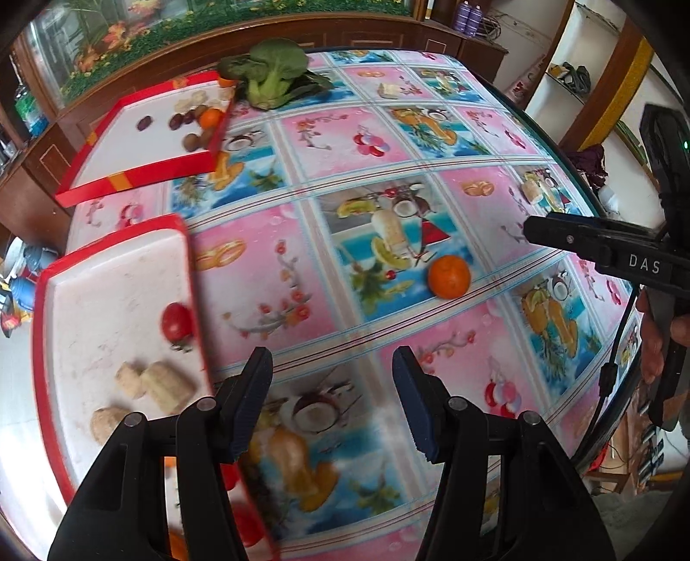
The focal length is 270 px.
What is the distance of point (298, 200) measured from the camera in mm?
240

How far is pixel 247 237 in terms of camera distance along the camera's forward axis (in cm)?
22.4

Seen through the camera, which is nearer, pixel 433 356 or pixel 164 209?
pixel 433 356

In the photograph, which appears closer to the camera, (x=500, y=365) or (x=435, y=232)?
(x=500, y=365)

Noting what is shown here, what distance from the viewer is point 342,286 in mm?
211

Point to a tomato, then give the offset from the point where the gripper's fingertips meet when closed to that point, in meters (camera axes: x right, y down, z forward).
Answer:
(176, 320), offset (-0.111, -0.008, 0.034)

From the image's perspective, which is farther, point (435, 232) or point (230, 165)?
point (230, 165)

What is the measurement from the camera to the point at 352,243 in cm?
22.6

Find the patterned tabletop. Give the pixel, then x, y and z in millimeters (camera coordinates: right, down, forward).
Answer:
(431, 143), at (128, -179, 290)

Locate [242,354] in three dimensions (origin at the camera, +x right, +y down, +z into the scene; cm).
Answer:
(-6.7, 5.4, 18.7)

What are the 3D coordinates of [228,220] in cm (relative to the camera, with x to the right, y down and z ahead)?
(-9.6, -5.8, 23.0)

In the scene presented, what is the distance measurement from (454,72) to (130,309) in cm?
69.4

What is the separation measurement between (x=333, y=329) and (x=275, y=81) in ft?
1.03

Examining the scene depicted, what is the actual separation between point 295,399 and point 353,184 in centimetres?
20.2

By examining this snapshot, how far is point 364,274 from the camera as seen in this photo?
0.22 m

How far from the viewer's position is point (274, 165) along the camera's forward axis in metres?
0.26

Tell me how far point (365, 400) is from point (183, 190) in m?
0.27

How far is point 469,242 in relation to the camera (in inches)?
9.22

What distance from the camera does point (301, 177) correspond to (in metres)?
0.25
